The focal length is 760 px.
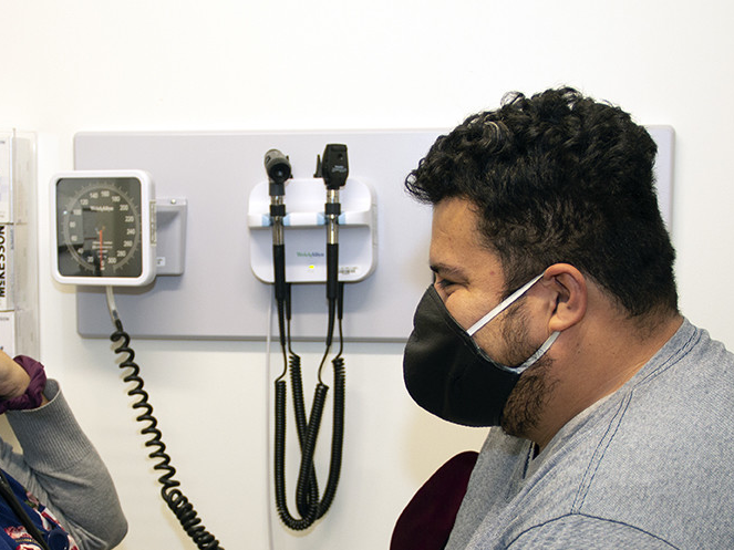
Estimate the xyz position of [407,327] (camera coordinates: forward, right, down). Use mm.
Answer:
(1442, 74, 98)

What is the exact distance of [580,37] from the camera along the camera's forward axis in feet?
4.70

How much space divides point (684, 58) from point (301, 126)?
69 centimetres

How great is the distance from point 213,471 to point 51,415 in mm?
357

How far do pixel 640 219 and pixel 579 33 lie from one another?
0.61m

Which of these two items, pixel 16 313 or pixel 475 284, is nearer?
pixel 475 284

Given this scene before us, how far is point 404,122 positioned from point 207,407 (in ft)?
2.21

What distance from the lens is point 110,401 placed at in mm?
1477

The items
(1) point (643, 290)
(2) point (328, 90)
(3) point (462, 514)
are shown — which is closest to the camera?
(1) point (643, 290)

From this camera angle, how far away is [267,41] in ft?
4.63

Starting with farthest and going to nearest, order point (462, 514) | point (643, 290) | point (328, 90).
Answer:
1. point (328, 90)
2. point (462, 514)
3. point (643, 290)

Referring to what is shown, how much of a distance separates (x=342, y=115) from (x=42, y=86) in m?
0.58

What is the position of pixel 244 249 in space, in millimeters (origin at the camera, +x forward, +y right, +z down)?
(1426, -235, -49)

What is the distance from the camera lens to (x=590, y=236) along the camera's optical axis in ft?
3.04

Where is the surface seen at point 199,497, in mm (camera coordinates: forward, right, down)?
(1499, -338, 450)

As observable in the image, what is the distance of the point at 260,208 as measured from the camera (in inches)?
54.8

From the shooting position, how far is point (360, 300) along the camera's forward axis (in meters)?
1.44

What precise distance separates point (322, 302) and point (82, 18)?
71cm

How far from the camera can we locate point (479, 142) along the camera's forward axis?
976mm

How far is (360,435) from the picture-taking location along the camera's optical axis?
1.49m

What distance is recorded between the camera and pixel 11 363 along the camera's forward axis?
122 centimetres

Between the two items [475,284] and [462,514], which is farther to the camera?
[462,514]
